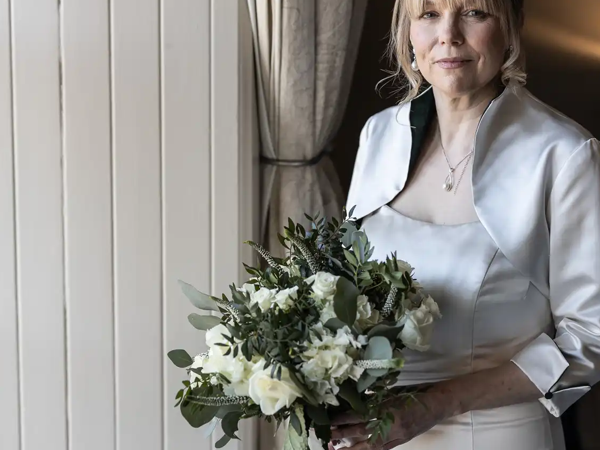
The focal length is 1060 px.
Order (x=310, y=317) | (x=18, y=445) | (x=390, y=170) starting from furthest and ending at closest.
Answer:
(x=18, y=445) → (x=390, y=170) → (x=310, y=317)

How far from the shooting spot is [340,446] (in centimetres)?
183

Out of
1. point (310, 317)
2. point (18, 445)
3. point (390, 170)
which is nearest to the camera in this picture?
point (310, 317)

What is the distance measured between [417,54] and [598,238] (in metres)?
0.48

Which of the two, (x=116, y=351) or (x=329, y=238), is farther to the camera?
(x=116, y=351)

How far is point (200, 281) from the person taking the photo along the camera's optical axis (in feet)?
7.99

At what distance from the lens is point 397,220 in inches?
79.4

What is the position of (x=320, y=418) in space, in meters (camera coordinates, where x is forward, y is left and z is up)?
(1.66, -0.03, -0.30)

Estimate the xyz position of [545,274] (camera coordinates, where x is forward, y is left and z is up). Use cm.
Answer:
(192, -44, -9)

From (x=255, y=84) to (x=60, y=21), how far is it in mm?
462

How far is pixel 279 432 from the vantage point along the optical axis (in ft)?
8.37

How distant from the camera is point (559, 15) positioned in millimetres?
2792

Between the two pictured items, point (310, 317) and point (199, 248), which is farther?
point (199, 248)

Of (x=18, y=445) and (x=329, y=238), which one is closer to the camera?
(x=329, y=238)

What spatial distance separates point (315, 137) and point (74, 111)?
1.82 ft

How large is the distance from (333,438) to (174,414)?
0.74 m

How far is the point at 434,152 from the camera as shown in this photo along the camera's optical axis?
208cm

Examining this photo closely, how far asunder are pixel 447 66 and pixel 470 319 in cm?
46

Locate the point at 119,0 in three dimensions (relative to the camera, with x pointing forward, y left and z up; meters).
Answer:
(2.35, 0.40, 0.50)

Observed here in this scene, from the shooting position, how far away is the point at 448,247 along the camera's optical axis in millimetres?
1927

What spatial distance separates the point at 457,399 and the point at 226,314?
17.1 inches

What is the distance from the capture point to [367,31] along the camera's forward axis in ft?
9.44

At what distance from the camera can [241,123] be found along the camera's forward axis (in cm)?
241
